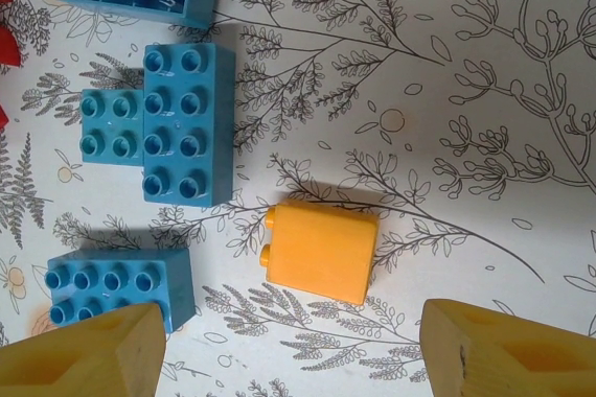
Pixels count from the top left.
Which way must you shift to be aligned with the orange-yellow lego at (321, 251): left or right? right
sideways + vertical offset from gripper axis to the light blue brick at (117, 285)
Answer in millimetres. left by 74 mm; down by 49 mm
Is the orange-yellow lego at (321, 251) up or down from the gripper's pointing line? down
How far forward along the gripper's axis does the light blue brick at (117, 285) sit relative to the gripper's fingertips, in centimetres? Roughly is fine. 7 cm
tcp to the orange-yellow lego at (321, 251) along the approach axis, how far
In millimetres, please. 53 mm
